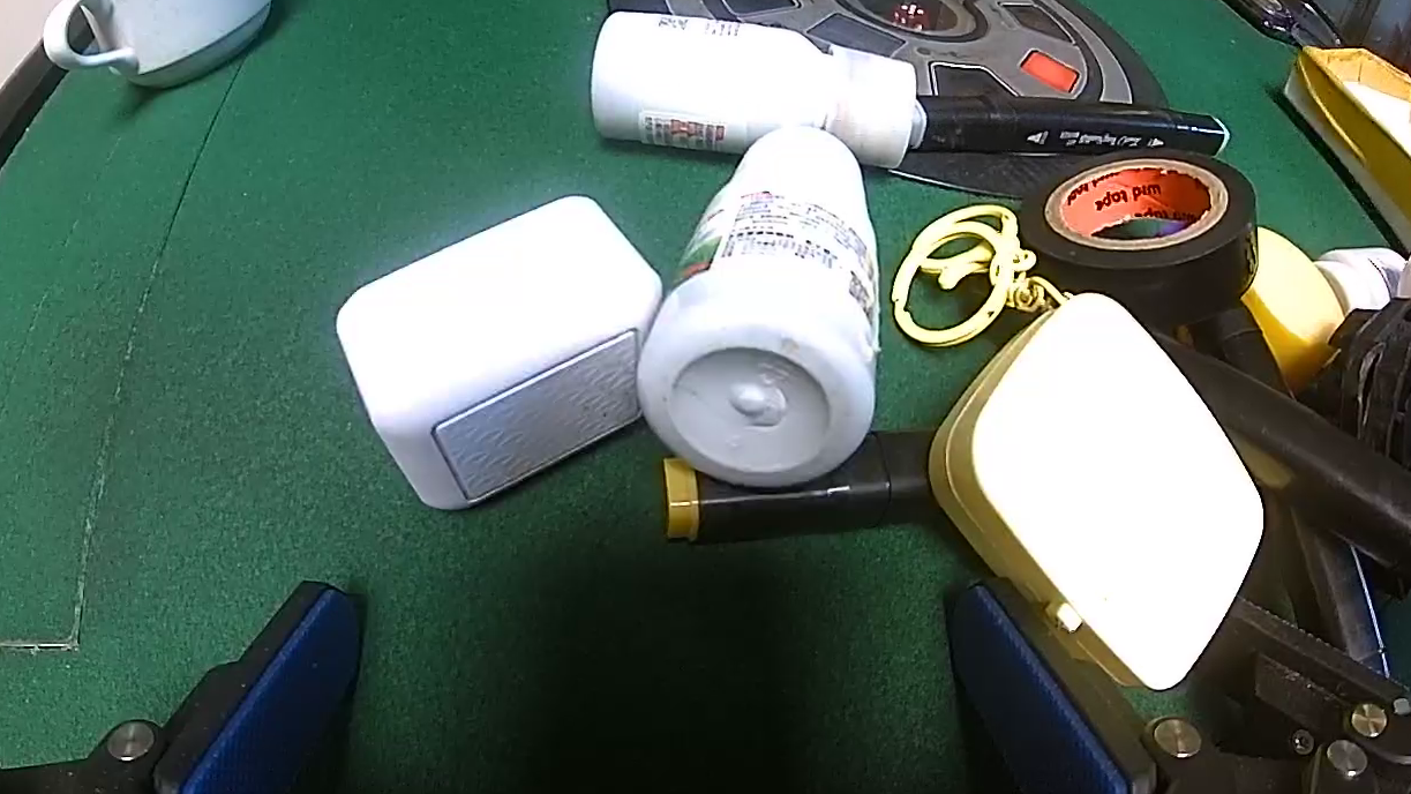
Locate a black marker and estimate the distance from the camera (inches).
1071,132, 7.0 inches
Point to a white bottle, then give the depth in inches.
771,339, 3.6 inches
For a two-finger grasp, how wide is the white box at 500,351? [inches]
1.8 inches
